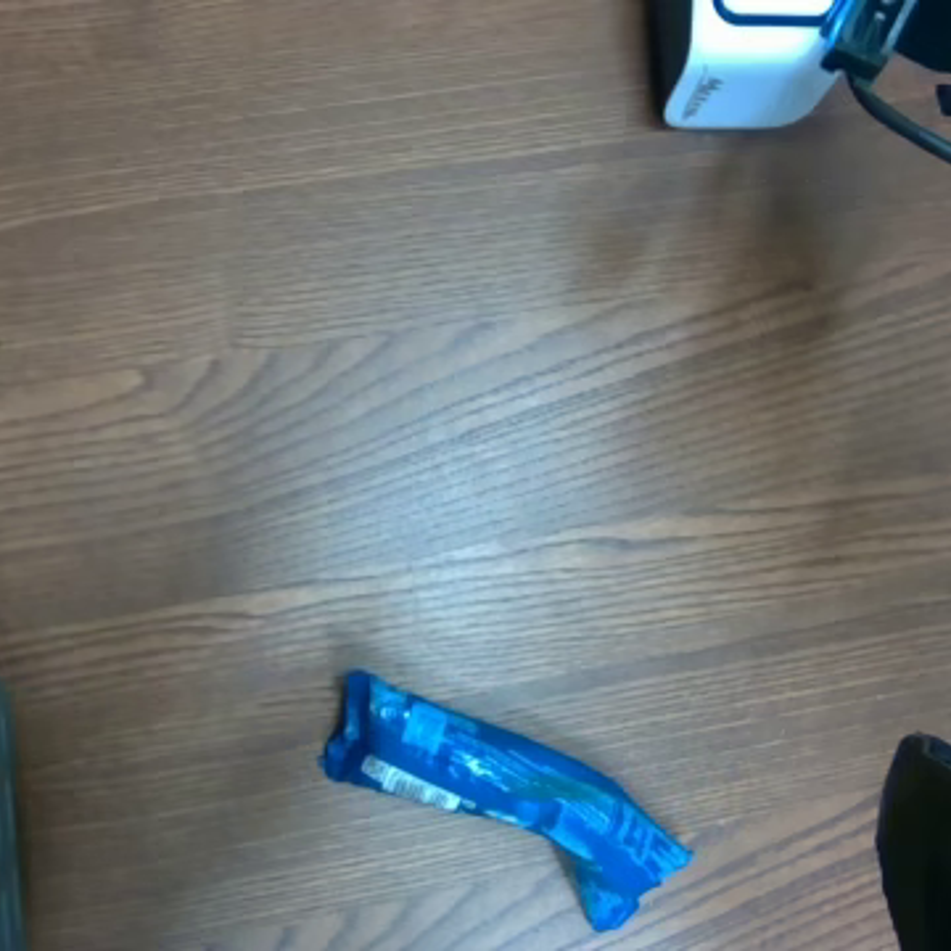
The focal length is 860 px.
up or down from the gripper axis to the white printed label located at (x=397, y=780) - down
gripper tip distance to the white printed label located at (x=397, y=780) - 0.325 metres
